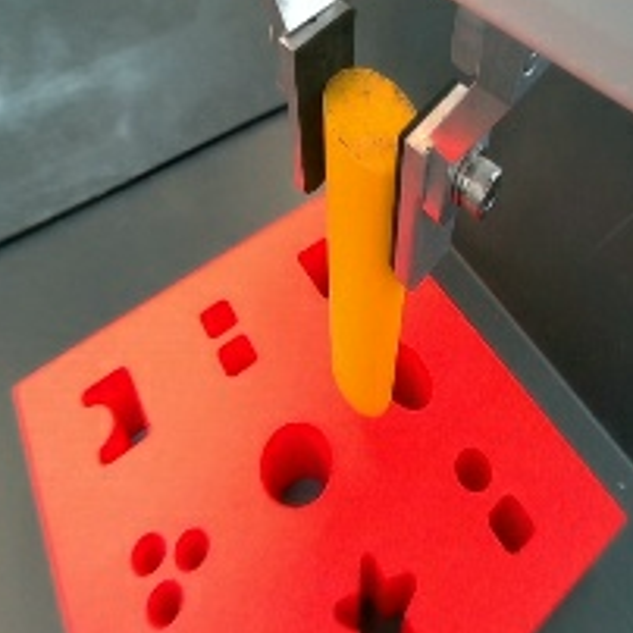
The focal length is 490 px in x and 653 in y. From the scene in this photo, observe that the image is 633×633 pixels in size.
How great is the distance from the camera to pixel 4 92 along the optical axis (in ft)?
1.328

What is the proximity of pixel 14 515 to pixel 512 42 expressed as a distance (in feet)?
1.067

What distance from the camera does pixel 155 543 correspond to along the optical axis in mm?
238

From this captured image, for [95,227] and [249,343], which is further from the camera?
[95,227]

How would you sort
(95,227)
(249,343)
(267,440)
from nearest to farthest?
(267,440)
(249,343)
(95,227)

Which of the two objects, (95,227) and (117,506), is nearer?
(117,506)

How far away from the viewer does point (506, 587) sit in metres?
0.211

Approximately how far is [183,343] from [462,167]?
21.6 centimetres

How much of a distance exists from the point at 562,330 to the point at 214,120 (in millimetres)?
323

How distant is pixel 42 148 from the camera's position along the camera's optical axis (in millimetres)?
412

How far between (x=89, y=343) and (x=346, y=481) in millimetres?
163

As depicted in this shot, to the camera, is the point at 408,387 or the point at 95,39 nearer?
the point at 408,387

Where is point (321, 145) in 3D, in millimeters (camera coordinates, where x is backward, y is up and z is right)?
(-146, 38, 2)

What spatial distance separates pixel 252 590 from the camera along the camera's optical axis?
219 mm

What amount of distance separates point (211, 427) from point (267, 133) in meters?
0.261

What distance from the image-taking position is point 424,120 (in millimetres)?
109

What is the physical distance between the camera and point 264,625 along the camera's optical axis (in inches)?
8.32

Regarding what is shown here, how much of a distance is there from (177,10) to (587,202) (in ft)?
1.194

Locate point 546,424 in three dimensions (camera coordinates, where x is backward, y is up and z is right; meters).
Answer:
(-0.248, -0.042, 0.120)

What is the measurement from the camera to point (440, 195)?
0.109m

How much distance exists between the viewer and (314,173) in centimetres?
15.1

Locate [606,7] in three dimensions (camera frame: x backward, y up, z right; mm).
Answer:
(-61, 30, 38)

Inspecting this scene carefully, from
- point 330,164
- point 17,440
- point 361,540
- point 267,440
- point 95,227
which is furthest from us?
point 95,227
